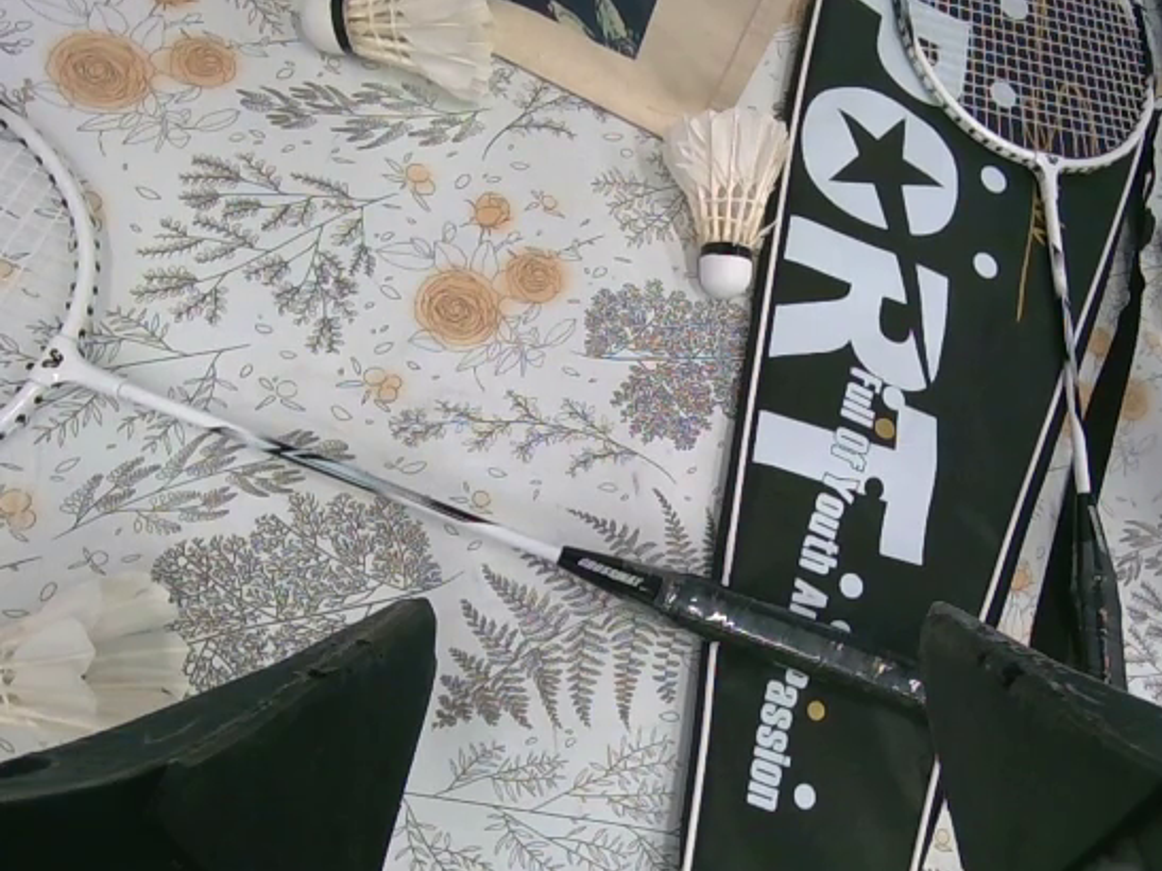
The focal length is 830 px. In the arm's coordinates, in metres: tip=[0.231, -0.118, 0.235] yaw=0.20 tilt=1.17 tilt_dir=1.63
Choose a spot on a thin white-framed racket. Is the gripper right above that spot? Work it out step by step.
Thin white-framed racket: at (49, 249)
Spot straight below the gripper: (512, 695)
Gap right in the picture ≈ -0.202 m
Gap up in the picture ≈ 0.173 m
Picture right, in the arm's axes = (cos(yaw), sin(yaw)) = (cos(0.20), sin(0.20)) = (0.980, 0.199)
Picture up, in the arm's axes = (-sin(yaw), cos(yaw)) = (-0.199, 0.980)
Move = gap right × picture right + gap up × picture up = -0.202 × (0.980, 0.199) + 0.173 × (-0.199, 0.980) = (-0.232, 0.129) m
Target = tip + move = (0.231, -0.118) + (-0.232, 0.129) = (-0.001, 0.011) m
Distance to move = √((-0.232)² + 0.129²) = 0.265 m
Lined up (within 0.02 m)? 0.265 ≥ 0.02, so no
